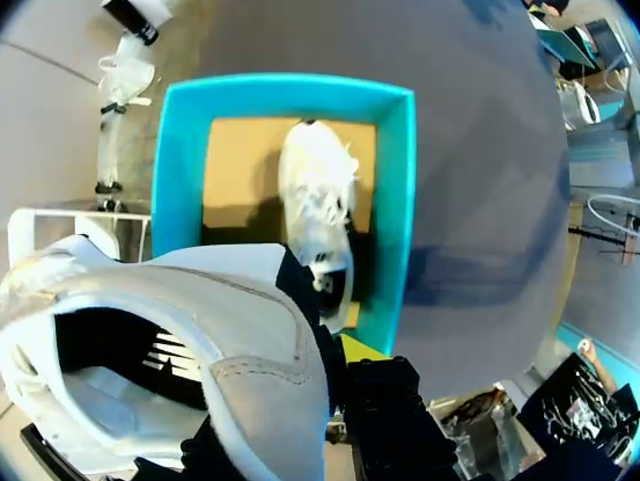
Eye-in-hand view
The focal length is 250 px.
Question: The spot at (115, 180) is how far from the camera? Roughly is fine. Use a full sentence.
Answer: Judging by eye, the spot at (115, 180) is 104 cm from the camera.

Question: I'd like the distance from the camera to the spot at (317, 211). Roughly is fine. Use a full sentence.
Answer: Along the camera's viewing axis, the spot at (317, 211) is 30 cm out.

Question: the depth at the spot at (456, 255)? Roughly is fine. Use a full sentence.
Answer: The spot at (456, 255) has a depth from the camera of 42 cm.

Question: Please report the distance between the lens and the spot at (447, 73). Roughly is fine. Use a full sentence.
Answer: From the lens, the spot at (447, 73) is about 36 cm away.

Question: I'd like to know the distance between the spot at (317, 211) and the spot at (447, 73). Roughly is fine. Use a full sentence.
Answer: Going straight from the spot at (317, 211) to the spot at (447, 73) covers 41 cm.

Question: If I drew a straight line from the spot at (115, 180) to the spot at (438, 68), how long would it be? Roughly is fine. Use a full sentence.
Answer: Measured point to point, the spot at (115, 180) and the spot at (438, 68) are 160 cm apart.

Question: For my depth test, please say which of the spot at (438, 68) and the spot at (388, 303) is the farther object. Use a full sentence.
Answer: Between the spot at (438, 68) and the spot at (388, 303), the object deeper in the scene is the spot at (438, 68).

